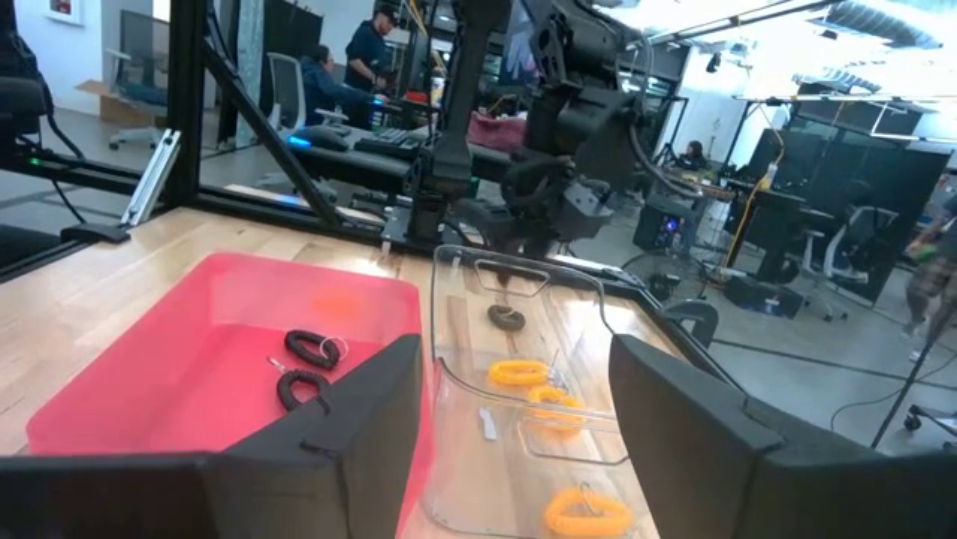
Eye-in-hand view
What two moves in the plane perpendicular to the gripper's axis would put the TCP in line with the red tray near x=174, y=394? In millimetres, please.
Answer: 227 millimeters to the left; 146 millimeters down
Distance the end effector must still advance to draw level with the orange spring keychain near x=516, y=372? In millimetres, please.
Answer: 317 millimeters
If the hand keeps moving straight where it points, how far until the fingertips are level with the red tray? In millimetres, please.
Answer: 193 millimeters
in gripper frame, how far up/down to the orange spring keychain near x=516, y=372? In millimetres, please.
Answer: 204 millimeters down
